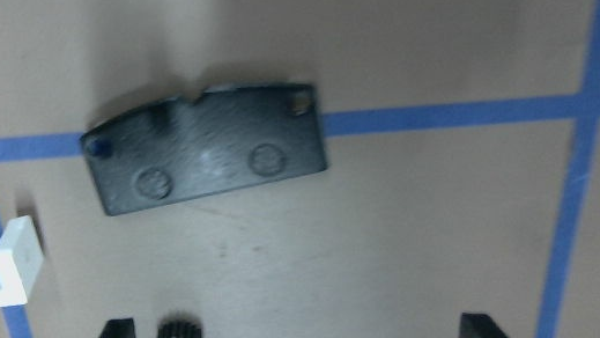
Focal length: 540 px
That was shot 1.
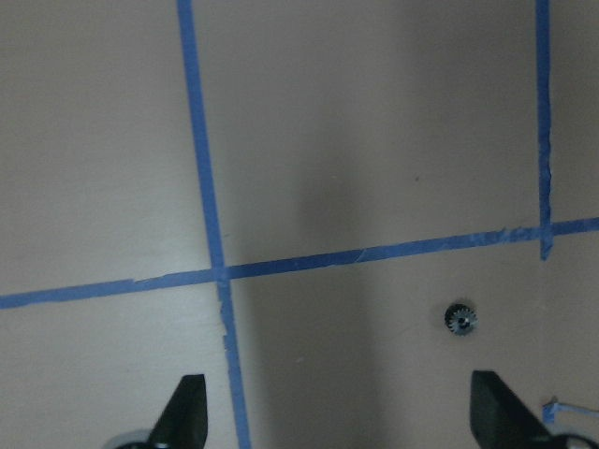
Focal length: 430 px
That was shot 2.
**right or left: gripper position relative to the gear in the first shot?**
right

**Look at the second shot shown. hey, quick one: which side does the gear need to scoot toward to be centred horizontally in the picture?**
left

